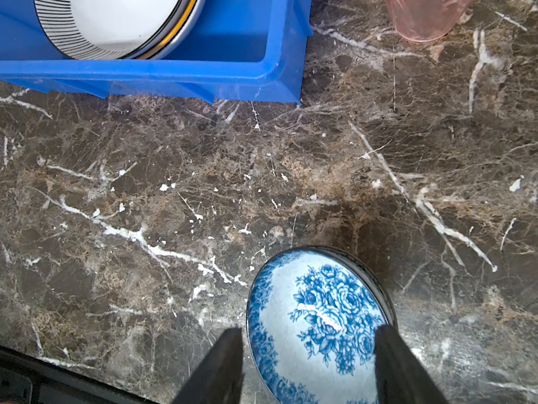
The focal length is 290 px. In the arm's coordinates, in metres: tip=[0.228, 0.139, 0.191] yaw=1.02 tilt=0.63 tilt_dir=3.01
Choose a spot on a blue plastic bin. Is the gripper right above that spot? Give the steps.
Blue plastic bin: at (242, 53)
Where the gripper would land: (349, 275)
Error right in the picture: about -0.121 m
Error up in the picture: about 0.195 m
Picture right, in the arm's axes = (cos(yaw), sin(yaw)) = (cos(1.02), sin(1.02)) = (0.523, 0.852)
Picture up, in the arm's axes = (-sin(yaw), cos(yaw)) = (-0.852, 0.523)
Move = error right * picture right + error up * picture up = -0.121 * (0.523, 0.852) + 0.195 * (-0.852, 0.523) = (-0.229, -0.001) m
New position = tip + move = (0.228, 0.139) + (-0.229, -0.001) = (-0.001, 0.138) m
Distance to move = sqrt((-0.229)^2 + (-0.001)^2) = 0.229 m
Lined up (within 0.02 m)? 0.229 >= 0.02, so no
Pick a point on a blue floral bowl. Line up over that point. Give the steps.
Blue floral bowl: at (319, 305)
Where the gripper would land: (349, 275)
Error right in the picture: about -0.034 m
Error up in the picture: about -0.038 m
Picture right, in the arm's axes = (cos(yaw), sin(yaw)) = (cos(1.02), sin(1.02)) = (0.523, 0.852)
Picture up, in the arm's axes = (-sin(yaw), cos(yaw)) = (-0.852, 0.523)
Move = error right * picture right + error up * picture up = -0.034 * (0.523, 0.852) + (-0.038) * (-0.852, 0.523) = (0.015, -0.049) m
New position = tip + move = (0.228, 0.139) + (0.015, -0.049) = (0.243, 0.090) m
Distance to move = sqrt(0.015^2 + (-0.049)^2) = 0.051 m
Already lined up (within 0.02 m)? 0.051 >= 0.02, so no
